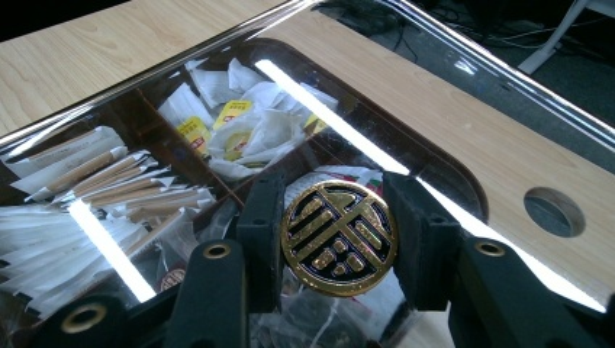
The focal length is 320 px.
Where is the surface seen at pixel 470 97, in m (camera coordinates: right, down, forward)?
(0.185, -0.086, 0.354)

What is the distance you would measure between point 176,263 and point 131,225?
39 millimetres

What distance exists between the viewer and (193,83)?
267 millimetres

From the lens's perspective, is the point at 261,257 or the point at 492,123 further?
the point at 492,123

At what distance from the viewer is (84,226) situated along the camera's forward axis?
0.18 meters

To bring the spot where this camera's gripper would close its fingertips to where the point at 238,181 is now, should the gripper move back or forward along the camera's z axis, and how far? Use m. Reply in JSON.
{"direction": "forward", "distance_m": 0.103}

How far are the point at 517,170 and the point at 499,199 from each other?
0.145 feet

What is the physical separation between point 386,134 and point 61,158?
235 millimetres

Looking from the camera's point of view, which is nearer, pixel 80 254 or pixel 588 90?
pixel 80 254

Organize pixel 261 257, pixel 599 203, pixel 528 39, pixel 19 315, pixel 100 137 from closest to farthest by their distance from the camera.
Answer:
pixel 261 257 → pixel 19 315 → pixel 100 137 → pixel 599 203 → pixel 528 39

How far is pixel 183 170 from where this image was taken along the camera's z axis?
9.10 inches

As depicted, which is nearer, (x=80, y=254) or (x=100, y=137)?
(x=80, y=254)

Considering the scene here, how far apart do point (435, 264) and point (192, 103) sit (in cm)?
23.3

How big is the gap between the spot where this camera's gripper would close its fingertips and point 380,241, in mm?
33

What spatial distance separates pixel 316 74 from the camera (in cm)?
27.1

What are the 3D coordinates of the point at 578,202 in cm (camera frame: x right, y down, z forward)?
(24.1, 2.5, 27.8)

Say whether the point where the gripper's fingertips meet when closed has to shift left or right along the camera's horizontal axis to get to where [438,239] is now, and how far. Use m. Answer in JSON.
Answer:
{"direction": "right", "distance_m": 0.021}

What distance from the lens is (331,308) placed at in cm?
16.1

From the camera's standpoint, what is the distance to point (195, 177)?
0.22m

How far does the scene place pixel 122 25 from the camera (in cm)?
39.8

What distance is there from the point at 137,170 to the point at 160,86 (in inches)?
3.06

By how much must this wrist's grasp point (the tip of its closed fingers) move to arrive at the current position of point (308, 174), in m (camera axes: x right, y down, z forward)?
(-0.008, -0.006, 0.130)

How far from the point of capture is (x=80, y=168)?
0.711 ft

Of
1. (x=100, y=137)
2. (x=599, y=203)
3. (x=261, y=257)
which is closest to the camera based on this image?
(x=261, y=257)

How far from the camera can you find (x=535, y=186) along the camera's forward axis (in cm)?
28.6

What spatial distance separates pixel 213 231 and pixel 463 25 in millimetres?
1913

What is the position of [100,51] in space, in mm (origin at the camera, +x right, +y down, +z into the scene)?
(-240, -143, 364)
